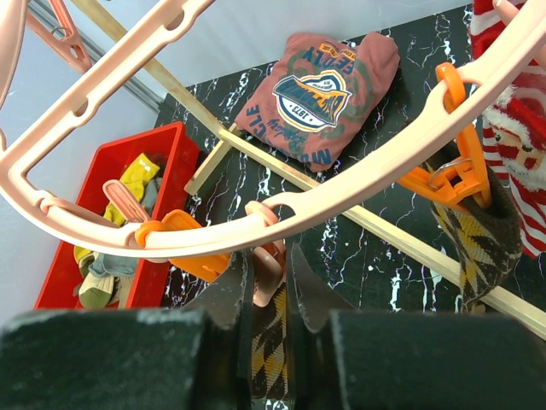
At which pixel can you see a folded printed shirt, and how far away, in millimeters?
[320, 95], 587 millimeters

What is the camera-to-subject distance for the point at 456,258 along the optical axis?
0.39 m

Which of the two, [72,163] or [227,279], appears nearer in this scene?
[227,279]

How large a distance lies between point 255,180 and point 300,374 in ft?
1.82

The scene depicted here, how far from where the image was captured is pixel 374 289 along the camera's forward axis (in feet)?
1.40

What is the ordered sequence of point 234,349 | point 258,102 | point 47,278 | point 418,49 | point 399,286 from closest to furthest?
point 234,349, point 399,286, point 418,49, point 258,102, point 47,278

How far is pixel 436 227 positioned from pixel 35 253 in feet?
2.49

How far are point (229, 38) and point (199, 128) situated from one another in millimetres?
202

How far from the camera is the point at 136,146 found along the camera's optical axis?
29.65 inches

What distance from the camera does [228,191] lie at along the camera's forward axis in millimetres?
631

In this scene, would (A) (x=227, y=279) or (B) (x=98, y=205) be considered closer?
(A) (x=227, y=279)

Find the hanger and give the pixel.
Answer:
(358, 183)

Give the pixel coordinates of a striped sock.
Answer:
[512, 137]

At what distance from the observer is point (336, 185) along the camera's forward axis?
0.10 m

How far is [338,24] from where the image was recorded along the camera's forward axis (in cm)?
61.3

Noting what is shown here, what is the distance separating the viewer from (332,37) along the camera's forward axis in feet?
2.10

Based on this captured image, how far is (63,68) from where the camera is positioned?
2.419 feet

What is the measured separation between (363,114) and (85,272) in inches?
25.32

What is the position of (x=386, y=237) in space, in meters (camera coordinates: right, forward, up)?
(0.141, 0.428, -0.037)

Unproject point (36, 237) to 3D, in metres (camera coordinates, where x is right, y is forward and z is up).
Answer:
(-0.504, 0.693, -0.059)
